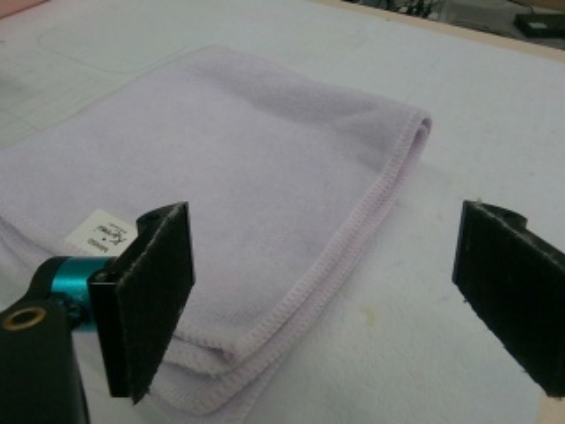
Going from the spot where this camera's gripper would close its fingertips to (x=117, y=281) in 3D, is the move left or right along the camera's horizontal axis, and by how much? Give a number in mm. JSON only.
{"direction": "left", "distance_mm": 38}

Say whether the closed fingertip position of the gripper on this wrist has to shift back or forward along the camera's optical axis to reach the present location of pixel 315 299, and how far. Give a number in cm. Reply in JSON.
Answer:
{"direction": "forward", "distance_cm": 4.3}

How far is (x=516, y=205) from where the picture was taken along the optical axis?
0.716 ft

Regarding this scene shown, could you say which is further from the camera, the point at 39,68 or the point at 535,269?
the point at 39,68

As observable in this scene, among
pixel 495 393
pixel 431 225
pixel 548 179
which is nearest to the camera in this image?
pixel 495 393

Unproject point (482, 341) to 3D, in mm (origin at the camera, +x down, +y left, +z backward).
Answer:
(56, -87, -165)

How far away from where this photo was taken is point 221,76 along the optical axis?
242mm

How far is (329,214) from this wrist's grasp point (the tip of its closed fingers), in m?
0.068

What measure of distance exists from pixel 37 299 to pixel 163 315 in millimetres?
24

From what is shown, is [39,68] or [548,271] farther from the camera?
[39,68]

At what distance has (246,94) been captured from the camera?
0.234 metres

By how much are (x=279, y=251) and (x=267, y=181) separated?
4.4cm

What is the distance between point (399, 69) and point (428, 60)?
0.105 ft

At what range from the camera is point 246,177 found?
0.198 m

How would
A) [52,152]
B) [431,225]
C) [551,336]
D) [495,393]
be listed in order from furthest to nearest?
[431,225] → [52,152] → [495,393] → [551,336]

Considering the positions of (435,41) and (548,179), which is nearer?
(548,179)

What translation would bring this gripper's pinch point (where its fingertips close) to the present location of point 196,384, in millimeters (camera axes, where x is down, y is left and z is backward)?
(53, 38, -19)

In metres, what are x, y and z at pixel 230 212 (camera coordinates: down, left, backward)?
(0.000, 0.025, -0.182)

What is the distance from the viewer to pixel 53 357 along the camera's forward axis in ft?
0.176

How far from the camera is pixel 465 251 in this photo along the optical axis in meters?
0.097

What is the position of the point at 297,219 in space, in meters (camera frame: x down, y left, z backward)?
(0.004, -0.007, -0.178)

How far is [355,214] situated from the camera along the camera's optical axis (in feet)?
0.587

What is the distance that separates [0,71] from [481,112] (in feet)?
1.298

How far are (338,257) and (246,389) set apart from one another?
6.5 cm

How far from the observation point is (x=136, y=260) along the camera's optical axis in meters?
0.073

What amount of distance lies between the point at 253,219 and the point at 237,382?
0.239 ft

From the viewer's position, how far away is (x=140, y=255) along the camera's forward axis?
2.95 inches
